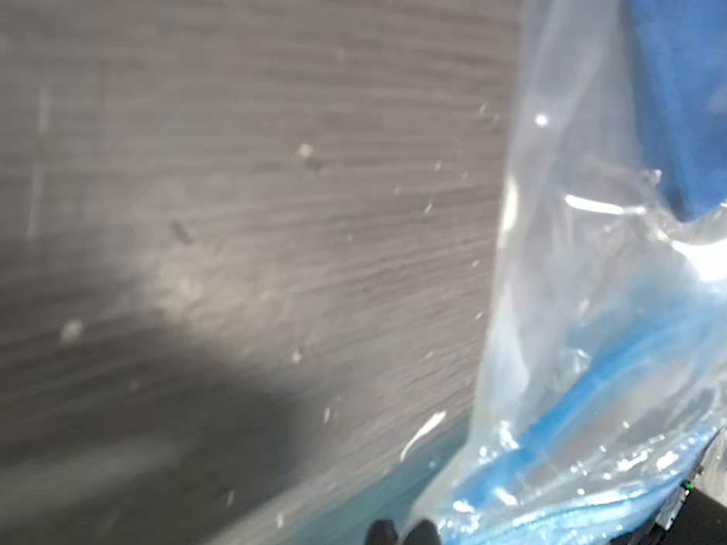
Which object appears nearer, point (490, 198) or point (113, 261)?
point (113, 261)

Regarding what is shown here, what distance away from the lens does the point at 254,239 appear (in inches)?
2.96

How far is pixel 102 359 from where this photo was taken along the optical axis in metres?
0.07

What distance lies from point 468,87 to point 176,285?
0.191 feet

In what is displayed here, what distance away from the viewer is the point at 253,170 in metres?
0.07

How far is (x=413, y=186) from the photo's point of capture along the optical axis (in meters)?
0.09

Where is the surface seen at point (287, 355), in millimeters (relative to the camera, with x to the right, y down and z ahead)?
(-12, 13, 88)

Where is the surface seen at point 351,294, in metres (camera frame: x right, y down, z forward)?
(-0.002, 0.003, 0.093)

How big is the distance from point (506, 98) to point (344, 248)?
1.66 inches

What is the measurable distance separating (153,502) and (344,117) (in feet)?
0.20

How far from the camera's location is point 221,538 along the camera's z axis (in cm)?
9.4

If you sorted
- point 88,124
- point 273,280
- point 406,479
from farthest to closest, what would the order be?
point 406,479
point 273,280
point 88,124

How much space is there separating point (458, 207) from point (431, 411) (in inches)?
2.00

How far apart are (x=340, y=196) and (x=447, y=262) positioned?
0.112ft

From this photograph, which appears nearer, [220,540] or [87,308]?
[87,308]

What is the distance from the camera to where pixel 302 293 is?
8.5cm

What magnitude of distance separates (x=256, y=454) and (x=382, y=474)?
4.1 centimetres

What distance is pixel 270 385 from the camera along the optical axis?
0.290 ft

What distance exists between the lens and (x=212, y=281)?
7.4 centimetres

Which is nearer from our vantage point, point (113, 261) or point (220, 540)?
point (113, 261)

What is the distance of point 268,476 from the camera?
9.6 cm

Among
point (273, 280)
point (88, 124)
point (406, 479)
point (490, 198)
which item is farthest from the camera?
point (406, 479)

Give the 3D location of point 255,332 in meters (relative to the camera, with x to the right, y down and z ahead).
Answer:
(-0.016, 0.009, 0.082)
